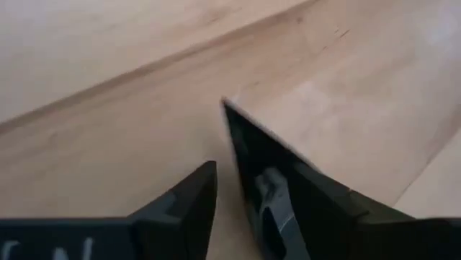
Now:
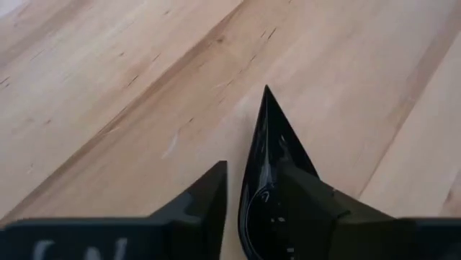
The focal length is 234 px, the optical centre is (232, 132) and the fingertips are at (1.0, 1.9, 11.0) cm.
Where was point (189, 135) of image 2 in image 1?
[251, 97]
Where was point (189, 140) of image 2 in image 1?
[251, 102]
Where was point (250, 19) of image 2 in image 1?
[329, 12]
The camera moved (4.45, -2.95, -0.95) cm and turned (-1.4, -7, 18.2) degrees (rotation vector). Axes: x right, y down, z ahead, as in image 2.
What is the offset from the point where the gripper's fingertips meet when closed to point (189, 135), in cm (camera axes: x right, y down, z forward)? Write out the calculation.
Same point in image 1: (251, 97)
Lens distortion: small
Without the rotation = (251, 97) rotated by (1.4, 7, -18.2) degrees = (267, 82)
Shift in x = 267 - 189 = 78 px
Pixels from centre = 267 - 232 = 35 px
Depth = (focal length * move right - pixels from centre * move ahead) / shift = (234 * 4.45 - 35 * (-0.95)) / 78 = (1041.3 - (-33.25)) / 78 = 1074.55 / 78 = 13.8 cm
Right of the camera = (x - centre x) * depth / focal length = (189 - 232) * 13.8 / 234 = -2.5 cm
Down from the camera = (y - centre y) * depth / focal length = (135 - 132) * 13.8 / 234 = 0.2 cm
From the fingertips = (right, down, depth) - fingertips = (-2.5, 0.2, 13.8) - (1.0, 1.9, 11.0) = (-3.5, -1.7, 2.8) cm
Is that point where the fingertips would close? no
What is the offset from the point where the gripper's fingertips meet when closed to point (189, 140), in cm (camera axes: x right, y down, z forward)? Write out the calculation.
Same point in image 1: (251, 102)
Lens distortion: small
Without the rotation = (251, 102) rotated by (1.4, 7, -18.2) degrees = (268, 87)
Shift in x = 268 - 189 = 79 px
Pixels from centre = 268 - 232 = 36 px
Depth = (focal length * move right - pixels from centre * move ahead) / shift = (234 * 4.45 - 36 * (-0.95)) / 79 = (1041.3 - (-34.2)) / 79 = 1075.5 / 79 = 13.6 cm
Right of the camera = (x - centre x) * depth / focal length = (189 - 232) * 13.6 / 234 = -2.5 cm
Down from the camera = (y - centre y) * depth / focal length = (140 - 132) * 13.6 / 234 = 0.5 cm
From the fingertips = (right, down, depth) - fingertips = (-2.5, 0.5, 13.6) - (1.0, 1.9, 11.0) = (-3.5, -1.4, 2.6) cm
Is that point where the fingertips would close? no
